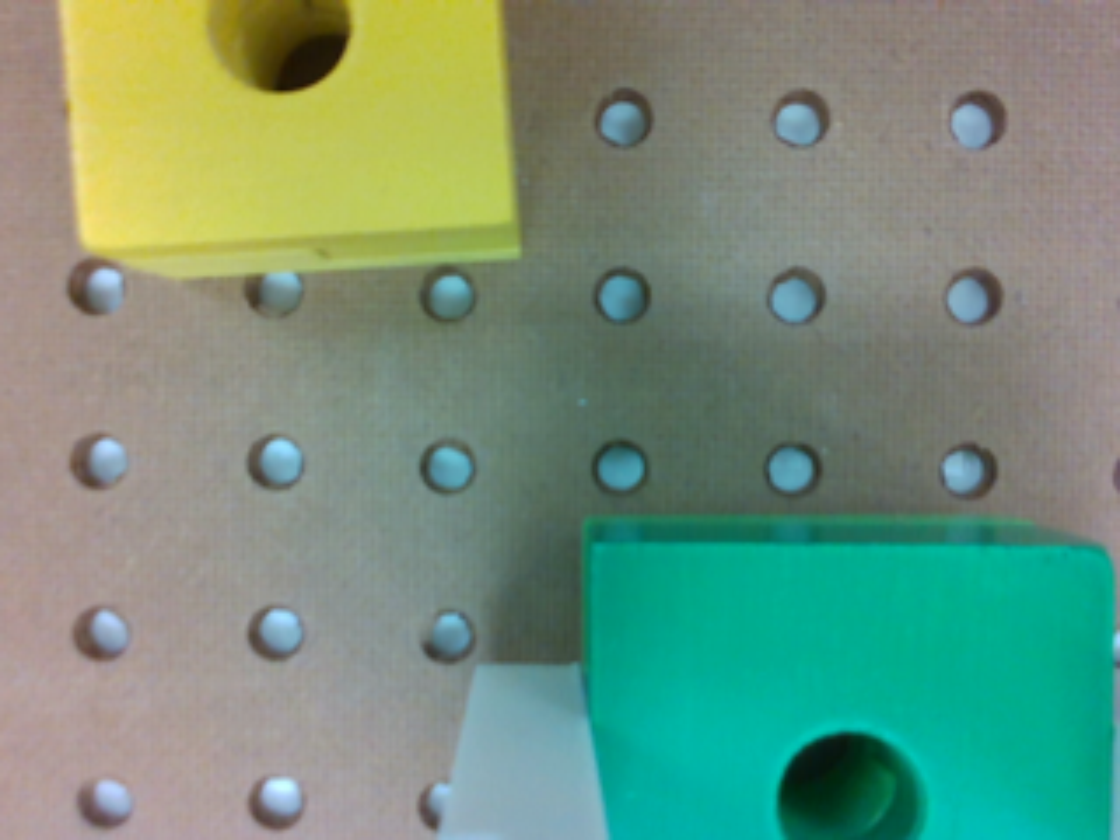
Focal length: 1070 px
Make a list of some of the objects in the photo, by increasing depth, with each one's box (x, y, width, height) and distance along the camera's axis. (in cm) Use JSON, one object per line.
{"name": "yellow block", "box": [60, 0, 462, 276], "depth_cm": 12.4}
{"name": "green block", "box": [584, 518, 529, 322], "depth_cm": 12.5}

